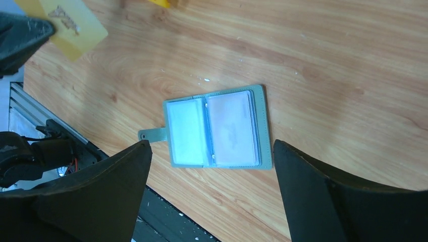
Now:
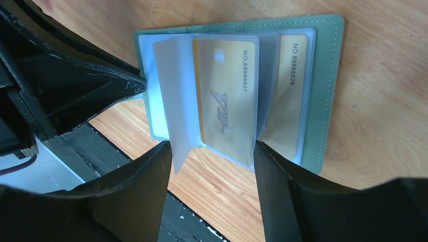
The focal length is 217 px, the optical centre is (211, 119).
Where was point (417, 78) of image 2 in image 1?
[299, 103]
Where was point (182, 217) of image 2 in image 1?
[197, 238]
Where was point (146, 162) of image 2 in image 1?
on the gripper
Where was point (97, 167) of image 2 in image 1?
hidden
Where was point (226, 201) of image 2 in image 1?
[227, 211]
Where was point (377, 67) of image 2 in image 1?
[281, 101]
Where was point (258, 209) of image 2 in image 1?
[249, 211]
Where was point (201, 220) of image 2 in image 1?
[211, 236]
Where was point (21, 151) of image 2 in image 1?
moved
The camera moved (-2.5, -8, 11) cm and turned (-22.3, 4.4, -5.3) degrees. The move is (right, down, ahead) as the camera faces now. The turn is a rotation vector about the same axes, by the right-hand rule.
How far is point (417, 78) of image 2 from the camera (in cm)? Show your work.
Same point in image 1: (299, 103)
Lens distortion: small
Corrected for the turn = (299, 103) rotated by (22.3, -4.4, 5.3) degrees = (293, 21)
Parallax in x = 293 − 417 = -124 px
Pixels from centre = 293 − 211 = 82 px
Depth = (focal length × move right − pixels from centre × move ahead) / parallax = (217 × (-2.5) − 82 × 11) / (-124) = (-542.5 − 902) / (-124) = -1444.5 / (-124) = 11.6 cm
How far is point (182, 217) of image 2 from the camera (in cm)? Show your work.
Same point in image 1: (197, 238)
Lens distortion: small
Corrected for the turn = (197, 238) rotated by (22.3, -4.4, 5.3) degrees = (176, 142)
Parallax in y = 142 − 217 = -75 px
Pixels from centre = 142 − 119 = 23 px
Depth = (focal length × move down − pixels from centre × move ahead) / parallax = (217 × (-8) − 23 × 11) / (-75) = (-1736 − 253) / (-75) = -1989 / (-75) = 26.5 cm
